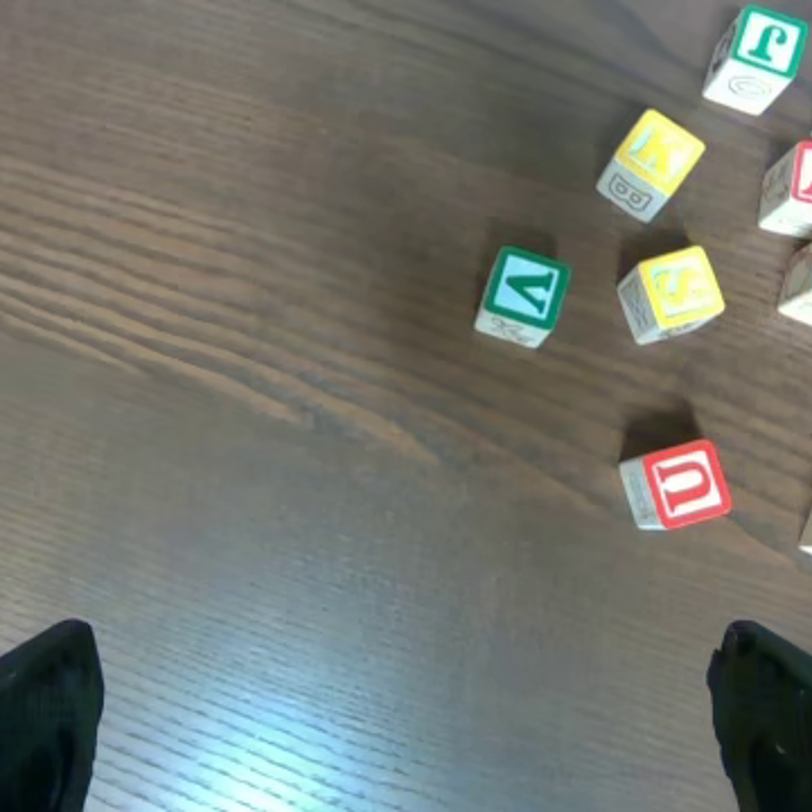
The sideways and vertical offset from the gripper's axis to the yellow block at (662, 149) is 11.2 cm to the right and 3.3 cm up.
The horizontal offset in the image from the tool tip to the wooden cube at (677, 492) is 11.0 cm to the right.
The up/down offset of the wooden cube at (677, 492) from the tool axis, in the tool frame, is 8.6 cm down.
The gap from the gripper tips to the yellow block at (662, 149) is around 28.4 cm.
